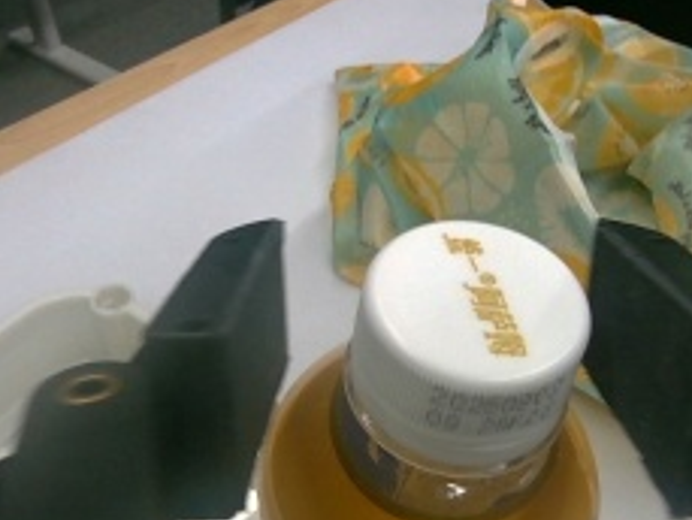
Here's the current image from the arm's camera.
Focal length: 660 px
To grasp the white cap, the gripper must open about 1.1 inches.
The depth of the cloth is 13.7 inches.
